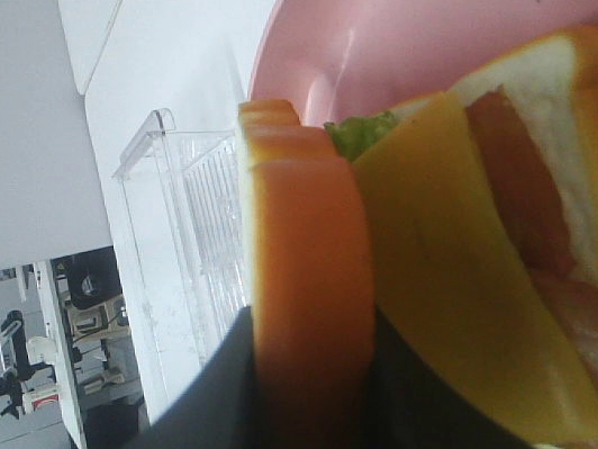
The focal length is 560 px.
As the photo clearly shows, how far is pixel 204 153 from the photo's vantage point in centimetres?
36.2

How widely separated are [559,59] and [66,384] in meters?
2.75

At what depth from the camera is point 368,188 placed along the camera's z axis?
15.5 centimetres

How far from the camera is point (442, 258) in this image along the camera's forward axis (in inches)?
5.40

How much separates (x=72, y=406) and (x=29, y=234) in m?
2.09

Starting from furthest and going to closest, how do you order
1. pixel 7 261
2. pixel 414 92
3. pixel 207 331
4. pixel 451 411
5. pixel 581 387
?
pixel 7 261, pixel 207 331, pixel 414 92, pixel 581 387, pixel 451 411

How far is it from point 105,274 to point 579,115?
63.97 inches

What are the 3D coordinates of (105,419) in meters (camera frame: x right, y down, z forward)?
(-0.964, 0.964, 2.866)

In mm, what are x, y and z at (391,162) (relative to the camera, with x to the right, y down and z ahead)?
(24, -16, 148)

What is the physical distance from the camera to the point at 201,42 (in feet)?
1.12

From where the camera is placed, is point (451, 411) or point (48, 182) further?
point (48, 182)

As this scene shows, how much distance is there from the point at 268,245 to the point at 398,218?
0.237ft

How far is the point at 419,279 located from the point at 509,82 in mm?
51

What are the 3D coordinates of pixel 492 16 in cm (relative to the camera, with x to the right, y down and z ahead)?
(5.1, -5.5, 14.7)

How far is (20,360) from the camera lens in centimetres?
275.0

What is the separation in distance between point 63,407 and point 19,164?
7.899 ft

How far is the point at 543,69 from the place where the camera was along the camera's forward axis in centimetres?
11.9

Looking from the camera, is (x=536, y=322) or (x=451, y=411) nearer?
(x=451, y=411)

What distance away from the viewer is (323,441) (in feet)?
0.28

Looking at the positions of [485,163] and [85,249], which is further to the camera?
[85,249]

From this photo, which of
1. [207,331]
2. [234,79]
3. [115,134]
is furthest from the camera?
[115,134]

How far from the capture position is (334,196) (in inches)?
3.34

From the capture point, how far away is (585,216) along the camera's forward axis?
0.387 ft
